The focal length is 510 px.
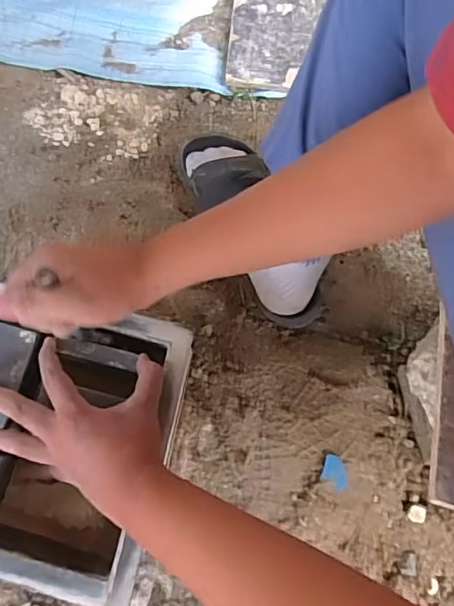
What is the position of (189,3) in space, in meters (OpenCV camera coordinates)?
(-0.062, -0.505, 0.777)

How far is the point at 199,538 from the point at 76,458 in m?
0.141

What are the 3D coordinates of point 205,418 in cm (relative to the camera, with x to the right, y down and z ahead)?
(-2.8, 12.8, 62.3)

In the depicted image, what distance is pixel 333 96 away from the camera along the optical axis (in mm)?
489

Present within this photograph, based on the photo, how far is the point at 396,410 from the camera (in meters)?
0.643

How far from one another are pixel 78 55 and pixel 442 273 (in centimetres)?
62.1

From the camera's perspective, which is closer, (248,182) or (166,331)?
(166,331)

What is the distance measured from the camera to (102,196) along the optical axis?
2.261 ft

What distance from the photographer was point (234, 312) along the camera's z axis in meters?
0.665

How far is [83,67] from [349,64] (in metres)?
0.456

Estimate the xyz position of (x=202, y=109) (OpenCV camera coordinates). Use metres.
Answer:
(-0.038, -0.302, 0.750)

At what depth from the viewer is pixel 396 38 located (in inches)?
17.67

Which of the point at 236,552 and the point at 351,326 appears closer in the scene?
the point at 236,552

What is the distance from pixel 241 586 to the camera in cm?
34.2

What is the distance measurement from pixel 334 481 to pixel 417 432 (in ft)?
0.356

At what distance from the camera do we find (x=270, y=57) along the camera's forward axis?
2.481ft

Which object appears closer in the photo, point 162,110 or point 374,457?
point 374,457

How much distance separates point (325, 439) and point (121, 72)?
593 millimetres

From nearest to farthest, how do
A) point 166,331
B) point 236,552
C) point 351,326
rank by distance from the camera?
point 236,552 → point 166,331 → point 351,326

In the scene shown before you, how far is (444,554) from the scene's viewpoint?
624mm

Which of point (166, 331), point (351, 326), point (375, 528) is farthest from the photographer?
point (351, 326)

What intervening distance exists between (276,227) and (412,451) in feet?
1.206

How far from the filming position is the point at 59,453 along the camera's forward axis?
1.547ft
